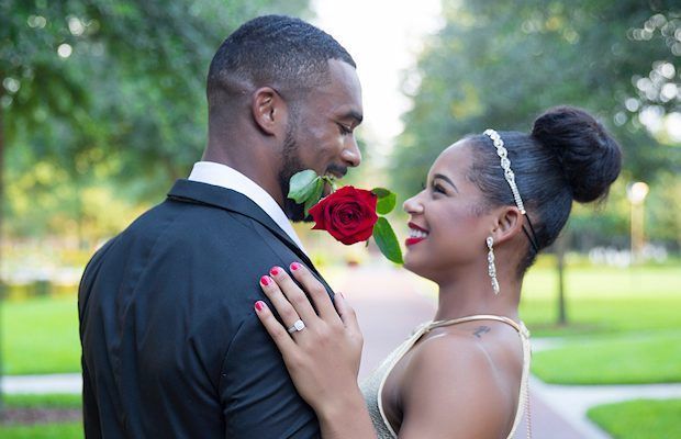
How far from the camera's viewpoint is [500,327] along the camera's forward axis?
8.79 ft

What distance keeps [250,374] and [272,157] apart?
2.02ft

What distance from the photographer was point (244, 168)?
80.9 inches

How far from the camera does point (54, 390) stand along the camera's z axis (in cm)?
1102

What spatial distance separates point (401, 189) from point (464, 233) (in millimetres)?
25992

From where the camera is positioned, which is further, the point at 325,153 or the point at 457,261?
the point at 457,261

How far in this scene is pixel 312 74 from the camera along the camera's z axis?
2.09 meters

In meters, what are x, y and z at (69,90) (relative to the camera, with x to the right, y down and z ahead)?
(-3.14, -1.50, 9.42)

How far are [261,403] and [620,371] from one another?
11.5 meters

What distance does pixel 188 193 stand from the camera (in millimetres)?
1997

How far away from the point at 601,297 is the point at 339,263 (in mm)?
33313

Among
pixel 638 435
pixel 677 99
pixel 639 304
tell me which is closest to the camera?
pixel 638 435

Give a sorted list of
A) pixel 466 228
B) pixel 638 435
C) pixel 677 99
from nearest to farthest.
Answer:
pixel 466 228 < pixel 638 435 < pixel 677 99

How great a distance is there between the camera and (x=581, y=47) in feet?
34.8

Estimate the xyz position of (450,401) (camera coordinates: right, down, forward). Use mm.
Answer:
(305, 503, 2248)

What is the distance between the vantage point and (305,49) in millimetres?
2092

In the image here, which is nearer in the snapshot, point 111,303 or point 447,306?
point 111,303

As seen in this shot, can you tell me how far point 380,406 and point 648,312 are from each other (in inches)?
850

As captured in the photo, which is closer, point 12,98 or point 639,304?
point 12,98

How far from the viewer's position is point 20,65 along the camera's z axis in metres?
6.96

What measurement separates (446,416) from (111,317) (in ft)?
3.06

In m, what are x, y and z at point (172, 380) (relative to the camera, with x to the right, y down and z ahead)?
(-0.36, 0.35, 1.75)

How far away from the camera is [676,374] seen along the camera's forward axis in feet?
38.6
